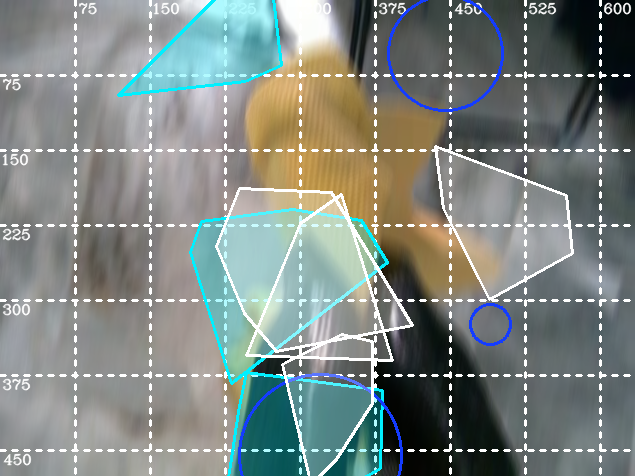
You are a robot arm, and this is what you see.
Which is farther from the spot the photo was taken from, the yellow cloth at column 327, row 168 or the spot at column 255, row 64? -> The spot at column 255, row 64.
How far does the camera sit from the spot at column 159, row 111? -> 1008 mm.
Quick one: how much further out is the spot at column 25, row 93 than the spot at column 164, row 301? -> 249 mm.
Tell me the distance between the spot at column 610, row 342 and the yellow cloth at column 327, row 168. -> 960 mm.
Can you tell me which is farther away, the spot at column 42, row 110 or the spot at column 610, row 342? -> The spot at column 42, row 110.
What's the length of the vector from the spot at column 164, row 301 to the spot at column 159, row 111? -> 519 mm.
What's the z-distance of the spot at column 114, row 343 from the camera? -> 719 mm.
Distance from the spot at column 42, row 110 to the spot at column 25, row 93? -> 84 mm.
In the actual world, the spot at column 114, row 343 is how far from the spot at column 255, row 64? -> 820 mm.
